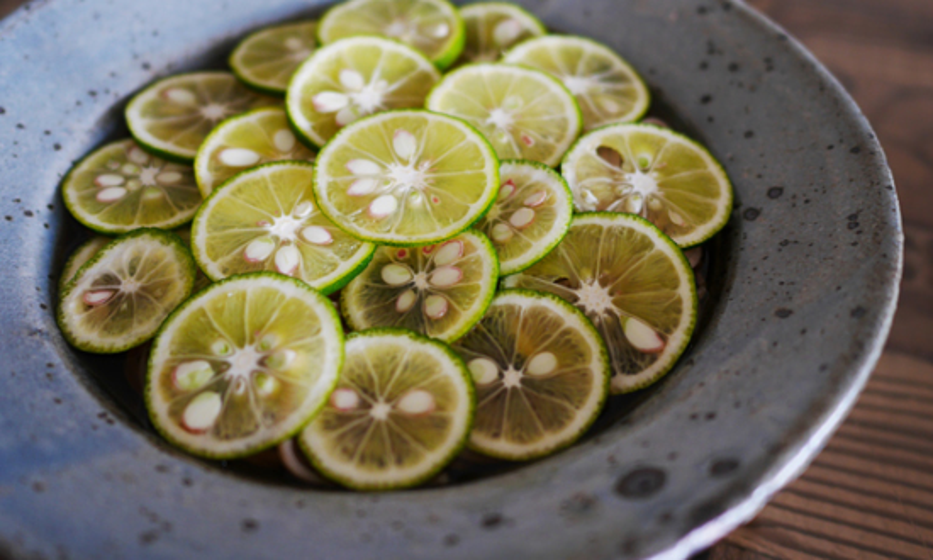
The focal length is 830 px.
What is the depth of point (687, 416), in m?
0.147
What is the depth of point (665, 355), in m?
0.168
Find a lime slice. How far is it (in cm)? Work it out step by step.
Location: (243, 365)
Edges: (156, 426), (331, 304)
Size in the image = √((331 - 156)² + (426 - 304)²) = 213 px
Actual size ≈ 4.1 cm
Depth = focal length × actual size / size in the image = 830 × 4.1 / 213 = 16.0 cm
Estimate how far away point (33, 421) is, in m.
0.150
